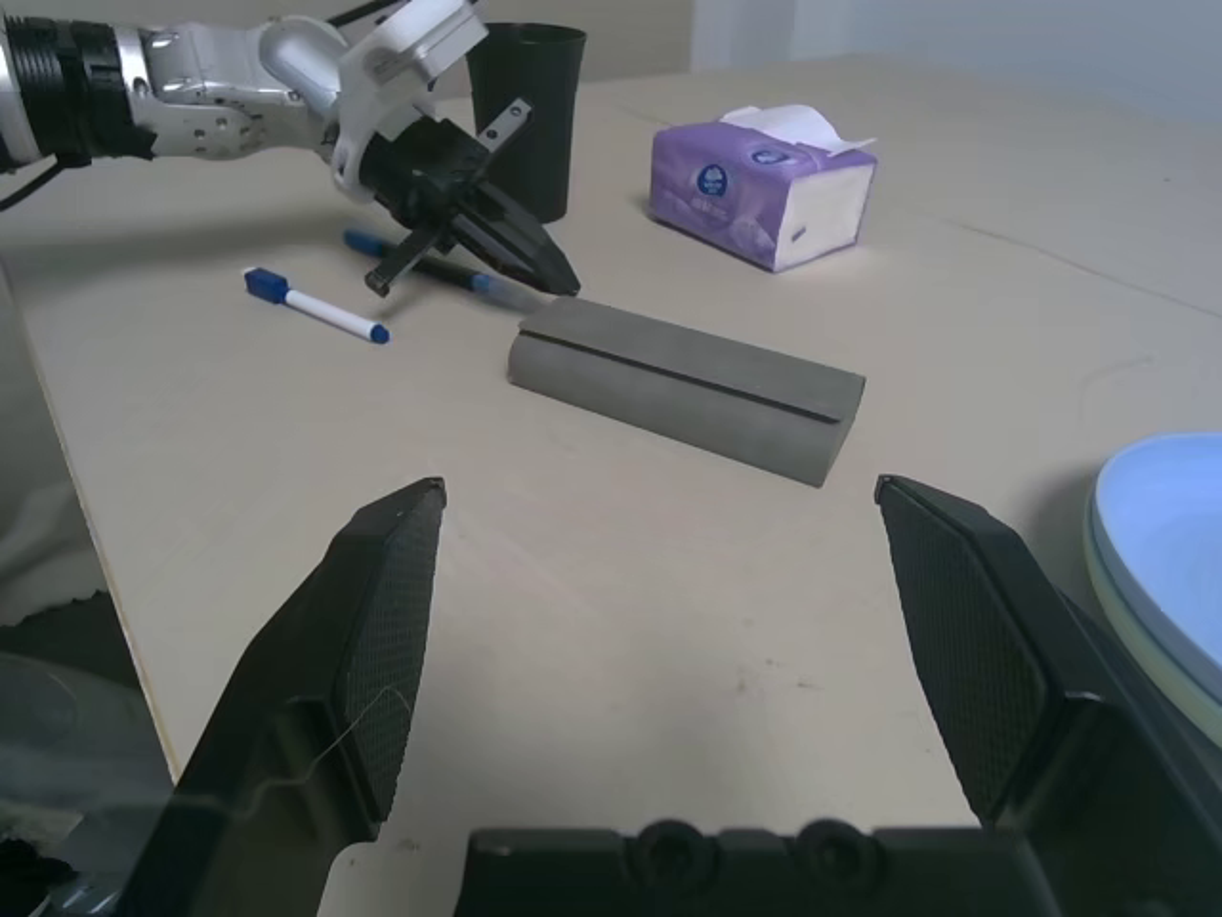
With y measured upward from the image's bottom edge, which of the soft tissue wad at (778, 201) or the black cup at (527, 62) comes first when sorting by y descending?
The black cup.
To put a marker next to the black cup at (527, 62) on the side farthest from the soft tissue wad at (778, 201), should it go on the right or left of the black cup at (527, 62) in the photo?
Left.
